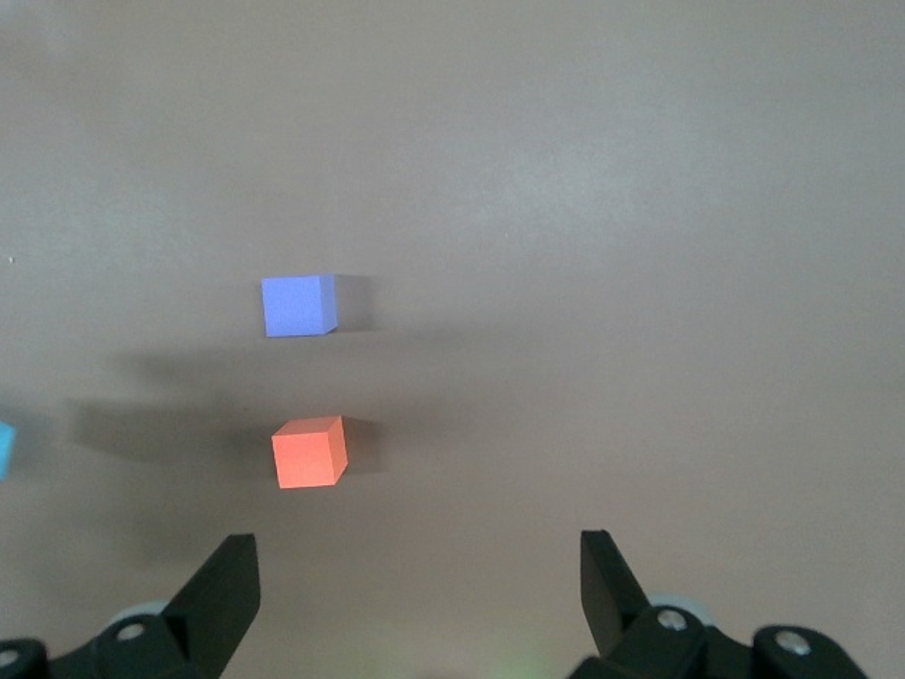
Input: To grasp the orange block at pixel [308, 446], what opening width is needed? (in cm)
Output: 7.7cm
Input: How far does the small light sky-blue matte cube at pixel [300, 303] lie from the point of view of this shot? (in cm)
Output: 55.1cm
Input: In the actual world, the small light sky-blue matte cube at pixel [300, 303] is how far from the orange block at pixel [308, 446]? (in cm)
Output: 15.3cm
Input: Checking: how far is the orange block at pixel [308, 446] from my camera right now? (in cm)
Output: 58.2cm
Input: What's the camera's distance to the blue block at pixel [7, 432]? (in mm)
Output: 578mm
